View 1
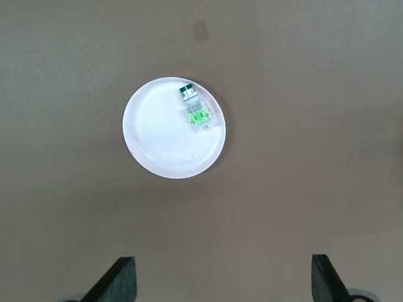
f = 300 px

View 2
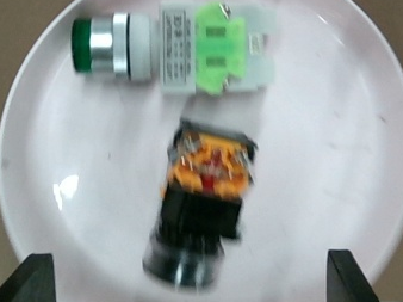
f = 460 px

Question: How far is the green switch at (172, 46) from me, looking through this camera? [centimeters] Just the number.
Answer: 18.4

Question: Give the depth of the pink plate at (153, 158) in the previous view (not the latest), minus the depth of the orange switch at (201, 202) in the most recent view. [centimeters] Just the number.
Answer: 37.4

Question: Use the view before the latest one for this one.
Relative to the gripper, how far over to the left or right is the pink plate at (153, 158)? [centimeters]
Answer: left: 16.2

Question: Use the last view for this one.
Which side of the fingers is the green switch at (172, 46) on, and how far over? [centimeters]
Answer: left: 1.0

